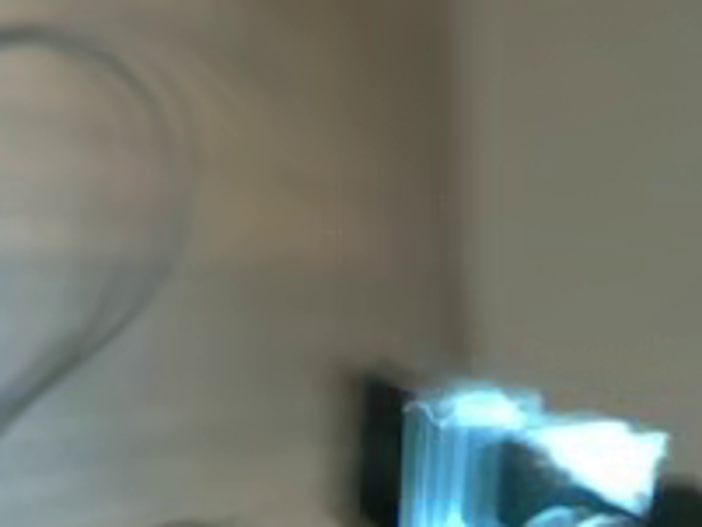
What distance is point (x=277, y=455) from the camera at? 59.4 cm
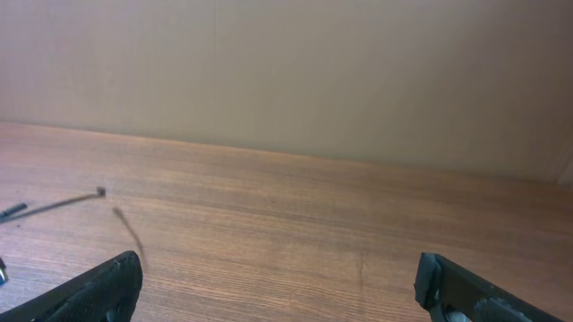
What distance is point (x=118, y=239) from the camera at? 36.2 cm
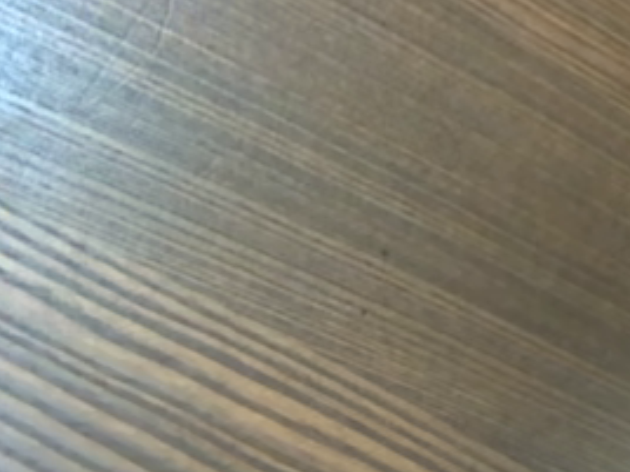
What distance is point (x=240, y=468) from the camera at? 22.8 cm
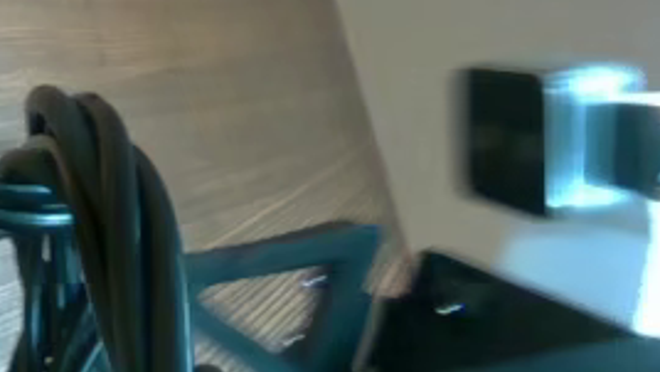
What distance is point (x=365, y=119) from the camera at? 90.3 cm
